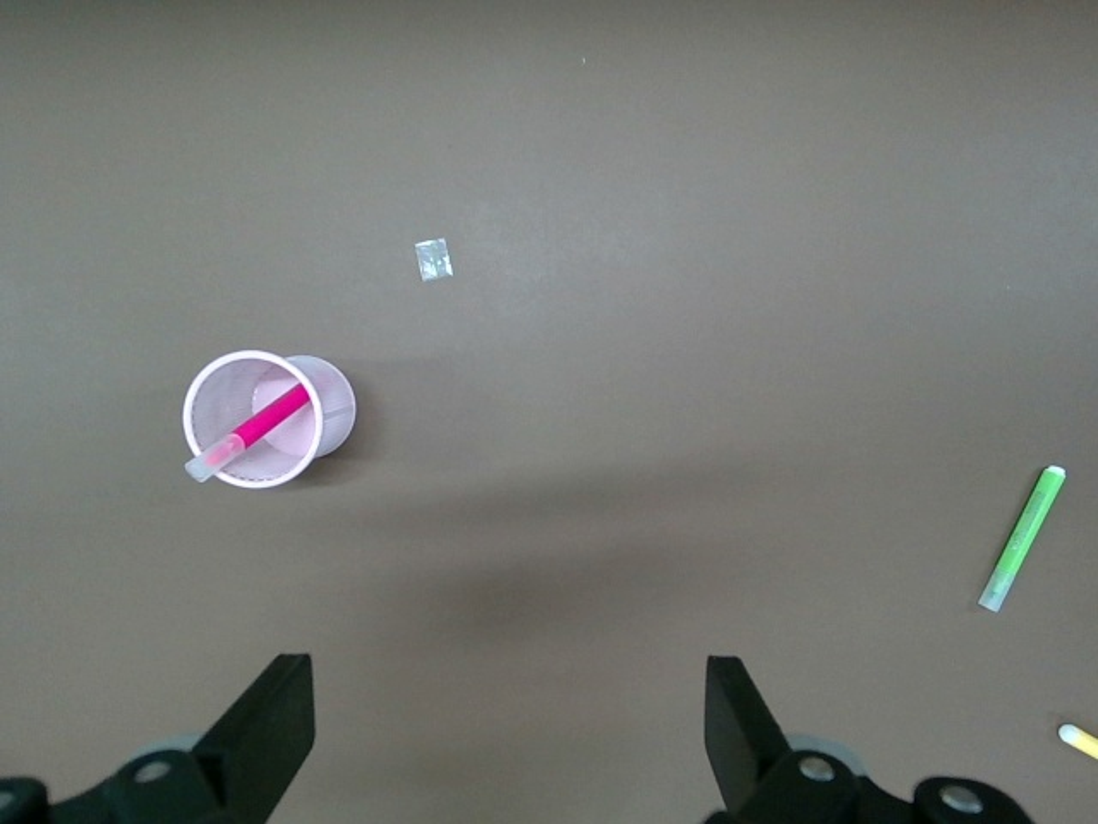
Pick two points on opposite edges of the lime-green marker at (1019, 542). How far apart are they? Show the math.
Actual size ~ 13.2 cm
Endpoints: (987, 608), (1057, 467)
Apparent size = sqrt((1057 - 987)**2 + (608 - 467)**2) = 157 px
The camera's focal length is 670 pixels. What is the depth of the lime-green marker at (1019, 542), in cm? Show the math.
Distance from the camera = focal length * actual size / apparent size = 670 * 13.2 / 157 = 56.3 cm
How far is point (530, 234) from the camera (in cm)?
51.9
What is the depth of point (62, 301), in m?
0.509
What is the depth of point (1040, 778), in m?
0.587
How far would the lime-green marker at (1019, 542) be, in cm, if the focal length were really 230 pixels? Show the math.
Distance from the camera = focal length * actual size / apparent size = 230 * 13.2 / 157 = 19.3 cm
